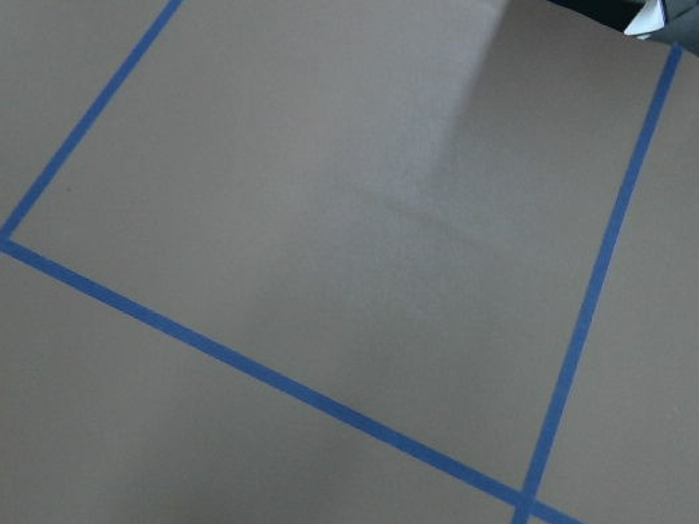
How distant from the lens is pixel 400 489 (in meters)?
0.41

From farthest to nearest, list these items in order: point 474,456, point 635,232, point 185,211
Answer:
point 635,232 → point 185,211 → point 474,456

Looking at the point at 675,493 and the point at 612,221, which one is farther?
the point at 612,221

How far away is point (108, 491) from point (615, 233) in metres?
0.40

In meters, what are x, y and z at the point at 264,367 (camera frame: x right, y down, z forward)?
(-0.058, 0.072, 0.422)

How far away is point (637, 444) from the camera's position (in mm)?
433

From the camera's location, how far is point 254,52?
1.653 feet

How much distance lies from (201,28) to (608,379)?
1.364 feet

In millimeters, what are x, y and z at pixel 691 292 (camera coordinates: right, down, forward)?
(255, 23, 475)

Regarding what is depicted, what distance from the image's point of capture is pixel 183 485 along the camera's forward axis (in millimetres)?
392

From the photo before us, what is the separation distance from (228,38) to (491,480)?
1.287 ft

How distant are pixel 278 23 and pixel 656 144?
1.075 feet

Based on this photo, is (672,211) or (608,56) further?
(608,56)

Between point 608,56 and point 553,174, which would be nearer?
point 553,174

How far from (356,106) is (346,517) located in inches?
11.98

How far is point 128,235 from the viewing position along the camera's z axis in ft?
1.45

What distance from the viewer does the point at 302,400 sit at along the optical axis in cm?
41.8

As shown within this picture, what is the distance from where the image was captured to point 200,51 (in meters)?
0.50

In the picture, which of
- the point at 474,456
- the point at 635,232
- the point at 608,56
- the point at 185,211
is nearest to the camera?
the point at 474,456

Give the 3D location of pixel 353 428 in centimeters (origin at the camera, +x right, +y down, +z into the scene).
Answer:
(0.2, 11.0, 41.5)

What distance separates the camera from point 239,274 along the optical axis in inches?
17.37

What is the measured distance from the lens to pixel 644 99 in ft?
1.73

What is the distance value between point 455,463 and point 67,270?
0.972 feet
